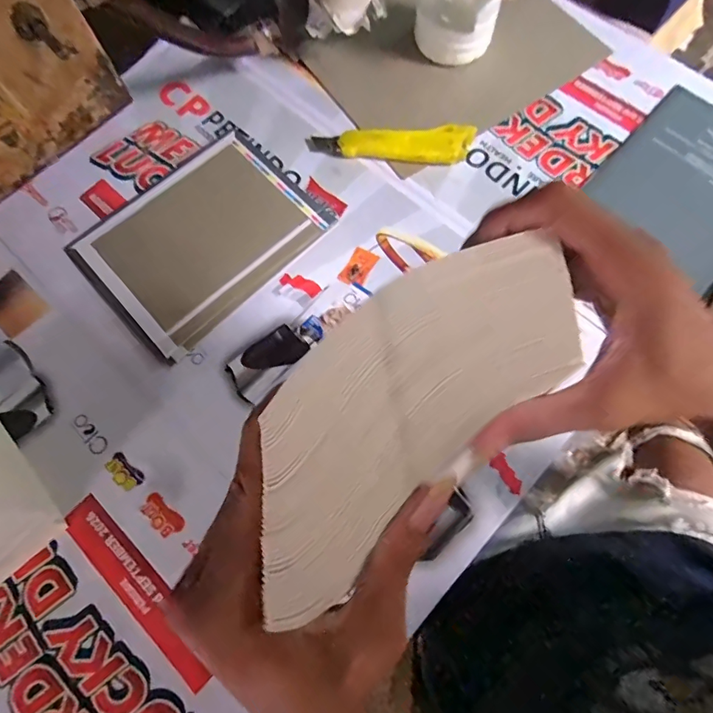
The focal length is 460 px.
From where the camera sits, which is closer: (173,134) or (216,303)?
(216,303)

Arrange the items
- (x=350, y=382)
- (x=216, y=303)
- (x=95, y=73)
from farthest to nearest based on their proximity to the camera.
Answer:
(x=216, y=303), (x=95, y=73), (x=350, y=382)

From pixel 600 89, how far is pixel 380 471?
543mm

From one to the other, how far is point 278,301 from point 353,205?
0.416 ft

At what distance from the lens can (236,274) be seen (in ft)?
1.515

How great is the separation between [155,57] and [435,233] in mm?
395

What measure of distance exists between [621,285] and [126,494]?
38.8cm

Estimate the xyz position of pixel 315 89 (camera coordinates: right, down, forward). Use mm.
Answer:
(-46, -301, 516)

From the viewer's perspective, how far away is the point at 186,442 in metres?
0.399

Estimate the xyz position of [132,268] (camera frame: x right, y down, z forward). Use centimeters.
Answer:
(-21.9, -8.6, 44.8)

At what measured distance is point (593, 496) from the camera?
0.566 metres

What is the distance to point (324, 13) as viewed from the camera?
46.8cm

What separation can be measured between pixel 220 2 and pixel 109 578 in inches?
23.42

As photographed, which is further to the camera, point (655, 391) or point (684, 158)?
point (684, 158)

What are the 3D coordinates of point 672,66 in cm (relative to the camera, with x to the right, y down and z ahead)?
(35.1, -32.2, 50.9)

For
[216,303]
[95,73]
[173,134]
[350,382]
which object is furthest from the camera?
[173,134]

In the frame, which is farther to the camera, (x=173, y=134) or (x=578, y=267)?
(x=173, y=134)

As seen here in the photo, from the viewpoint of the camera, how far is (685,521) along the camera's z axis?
0.487 metres

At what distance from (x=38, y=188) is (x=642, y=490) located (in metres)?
0.755

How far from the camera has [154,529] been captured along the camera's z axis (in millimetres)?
377

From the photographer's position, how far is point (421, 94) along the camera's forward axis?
545 millimetres

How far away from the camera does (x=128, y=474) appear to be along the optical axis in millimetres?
389

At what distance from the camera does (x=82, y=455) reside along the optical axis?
1.298ft
